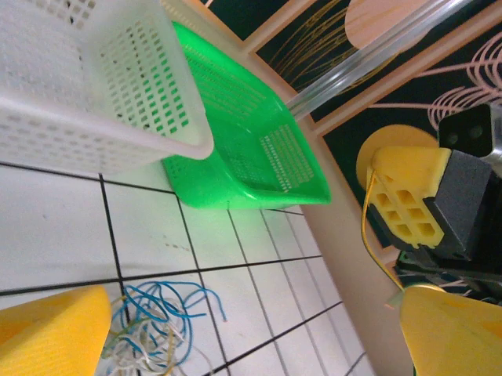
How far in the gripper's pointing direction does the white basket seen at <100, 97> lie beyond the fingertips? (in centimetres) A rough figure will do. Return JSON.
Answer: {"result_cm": 29}
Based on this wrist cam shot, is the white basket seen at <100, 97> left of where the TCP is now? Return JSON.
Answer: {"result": true}
